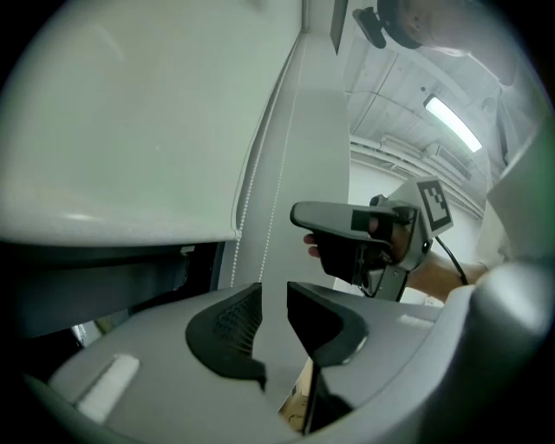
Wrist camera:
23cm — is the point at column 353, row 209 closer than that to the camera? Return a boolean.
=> true
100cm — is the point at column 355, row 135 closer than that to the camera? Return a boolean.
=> false
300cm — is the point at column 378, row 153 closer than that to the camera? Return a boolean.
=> true
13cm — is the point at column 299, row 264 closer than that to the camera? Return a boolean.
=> false
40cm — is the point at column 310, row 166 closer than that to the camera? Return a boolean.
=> true
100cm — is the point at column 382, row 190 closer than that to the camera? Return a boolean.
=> false
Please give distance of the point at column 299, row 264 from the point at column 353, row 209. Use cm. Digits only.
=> 15.1
